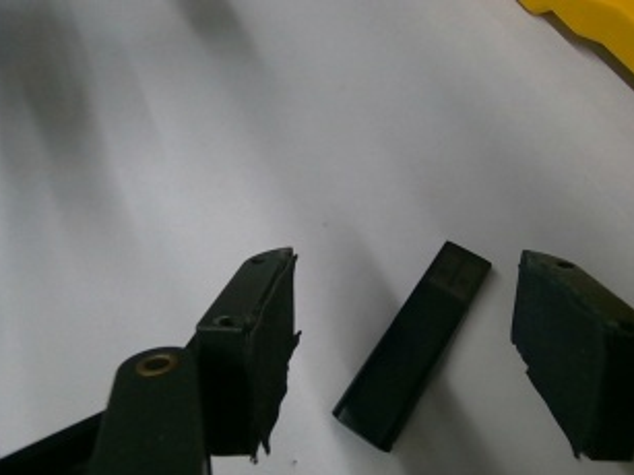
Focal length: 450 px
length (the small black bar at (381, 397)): 6.0cm
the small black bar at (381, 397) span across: 1.6cm
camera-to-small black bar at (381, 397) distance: 12.0cm
